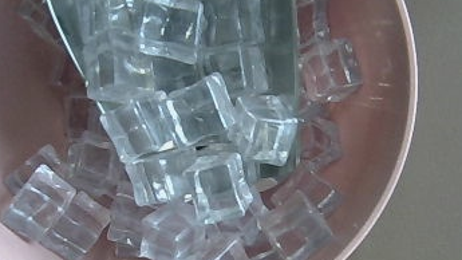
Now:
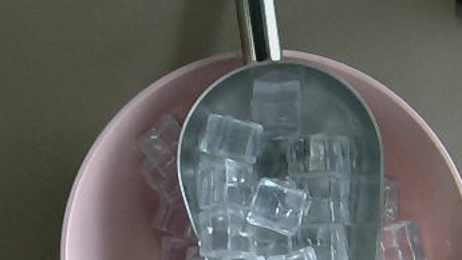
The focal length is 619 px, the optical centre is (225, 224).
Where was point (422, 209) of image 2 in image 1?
[353, 23]
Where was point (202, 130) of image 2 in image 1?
out of view
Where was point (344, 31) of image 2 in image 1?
out of view
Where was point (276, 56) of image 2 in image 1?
out of view
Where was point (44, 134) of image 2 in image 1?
out of view
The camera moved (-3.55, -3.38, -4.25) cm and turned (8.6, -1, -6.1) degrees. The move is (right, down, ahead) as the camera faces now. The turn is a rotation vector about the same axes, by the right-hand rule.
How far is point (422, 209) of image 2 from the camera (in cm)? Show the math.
Match in image 1: (353, 23)
Lens distortion: small
Corrected for the turn = (353, 23) rotated by (-8.6, 1, 6.1) degrees = (375, 136)
Disparity in y = 136 - 209 = -73 px
Pixels from centre = 136 - 224 = -88 px
Depth = (focal length * move down - pixels from centre * move ahead) / disparity = (619 * (-3.38) - (-88) * (-4.25)) / (-73) = (-2092.22 - 374) / (-73) = -2466.22 / (-73) = 33.8 cm
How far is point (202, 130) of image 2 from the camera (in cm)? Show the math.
Match in image 1: out of view, so can't triangulate
Depth ≈ 30.6 cm
